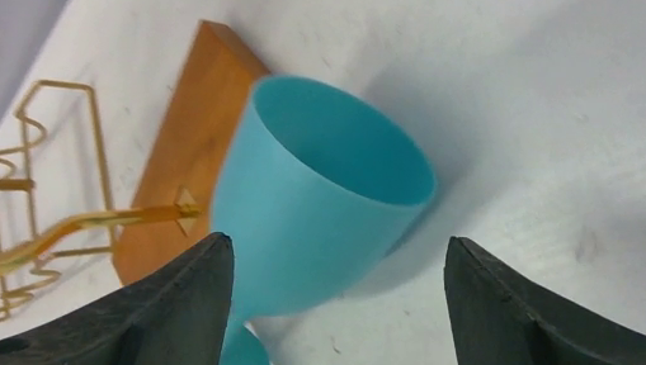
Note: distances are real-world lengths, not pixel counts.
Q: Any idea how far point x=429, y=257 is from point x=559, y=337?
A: I'd say 170 millimetres.
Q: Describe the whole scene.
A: A teal, cup-shaped vessel that looks like a wine glass sits on a pale surface, next to a brown block with a gold-colored post and bent wire loops attached. Two dark gripper fingers reach in from the bottom corners of the view.
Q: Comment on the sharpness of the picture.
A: Somewhat soft and slightly blurry.
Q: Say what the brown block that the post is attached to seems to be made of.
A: It seems to be made of wood.
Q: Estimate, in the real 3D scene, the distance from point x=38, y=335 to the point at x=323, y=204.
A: Just about 121 millimetres.
